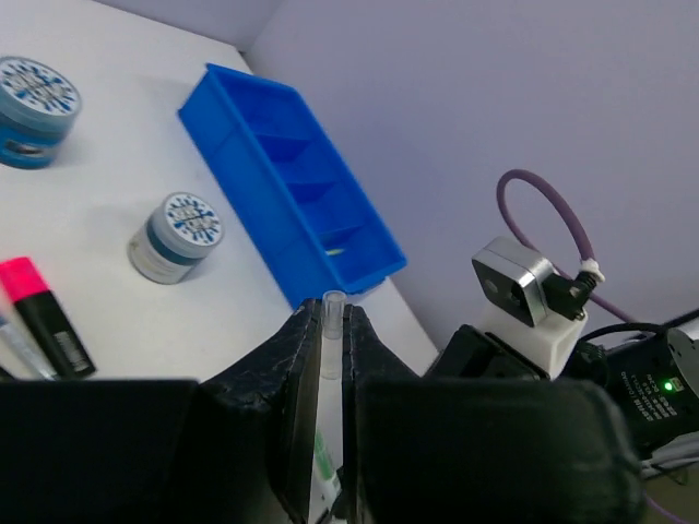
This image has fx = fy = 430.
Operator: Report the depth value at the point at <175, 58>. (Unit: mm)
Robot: About 651 mm
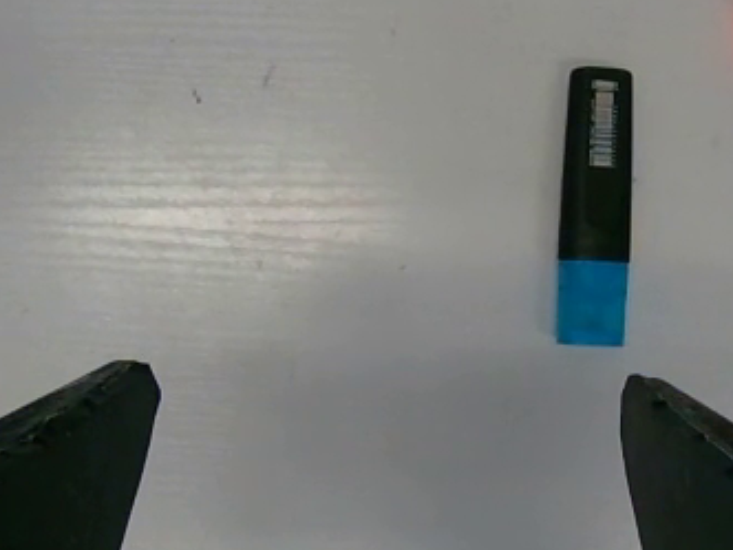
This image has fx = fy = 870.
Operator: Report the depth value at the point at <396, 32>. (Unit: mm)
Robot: About 329 mm
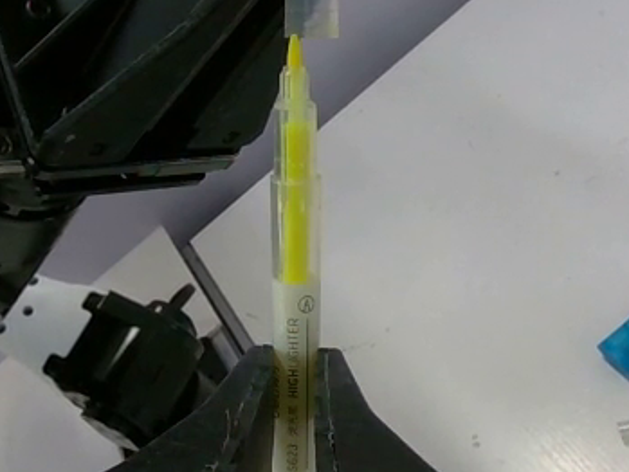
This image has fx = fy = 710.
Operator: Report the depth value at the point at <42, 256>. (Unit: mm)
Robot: About 278 mm
